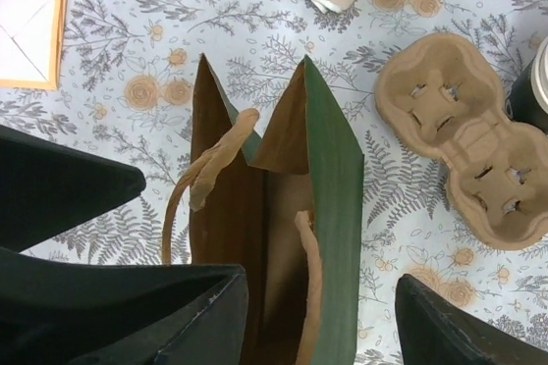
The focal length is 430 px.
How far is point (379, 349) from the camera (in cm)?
44.9
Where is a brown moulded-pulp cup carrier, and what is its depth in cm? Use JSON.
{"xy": [440, 98], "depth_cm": 43.4}
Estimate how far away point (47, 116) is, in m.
0.471
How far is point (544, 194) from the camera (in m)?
0.412
